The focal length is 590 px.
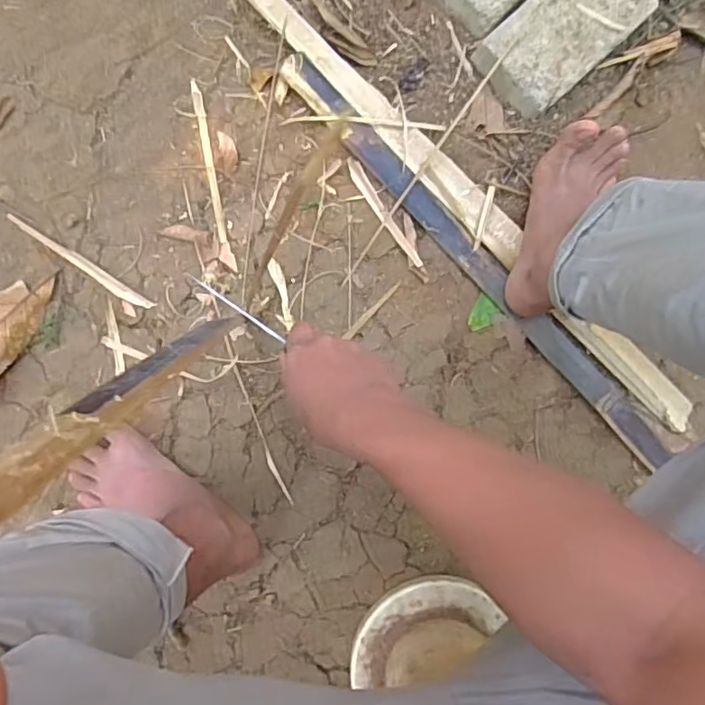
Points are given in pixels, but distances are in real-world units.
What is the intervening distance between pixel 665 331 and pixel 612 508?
0.645 ft

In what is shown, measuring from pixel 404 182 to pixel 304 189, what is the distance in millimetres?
118

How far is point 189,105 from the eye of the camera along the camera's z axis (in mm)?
692

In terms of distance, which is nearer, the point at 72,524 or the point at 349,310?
the point at 72,524

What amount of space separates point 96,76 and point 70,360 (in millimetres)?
344

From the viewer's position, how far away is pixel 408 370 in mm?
694

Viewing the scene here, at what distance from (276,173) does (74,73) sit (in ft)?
0.91

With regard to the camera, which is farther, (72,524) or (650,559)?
(72,524)

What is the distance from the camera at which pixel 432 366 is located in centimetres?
69.7

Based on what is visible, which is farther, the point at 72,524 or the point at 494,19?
the point at 494,19

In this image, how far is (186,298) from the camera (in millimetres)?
679

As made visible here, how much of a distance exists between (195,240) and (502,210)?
364mm

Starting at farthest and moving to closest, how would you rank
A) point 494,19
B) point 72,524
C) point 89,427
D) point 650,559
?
point 494,19, point 72,524, point 650,559, point 89,427

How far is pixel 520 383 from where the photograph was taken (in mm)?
703

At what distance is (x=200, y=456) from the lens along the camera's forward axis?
0.68m

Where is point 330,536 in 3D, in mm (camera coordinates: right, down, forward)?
(-25, 205, 685)

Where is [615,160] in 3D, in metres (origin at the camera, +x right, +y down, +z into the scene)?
(0.301, -0.222, 0.666)

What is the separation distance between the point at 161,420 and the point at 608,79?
674 mm

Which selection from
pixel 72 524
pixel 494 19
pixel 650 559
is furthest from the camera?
pixel 494 19

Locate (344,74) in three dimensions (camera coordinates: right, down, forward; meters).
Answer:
(-0.009, -0.328, 0.673)

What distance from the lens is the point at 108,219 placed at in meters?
0.69

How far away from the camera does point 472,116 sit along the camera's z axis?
0.68 metres

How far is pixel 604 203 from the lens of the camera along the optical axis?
0.55 metres
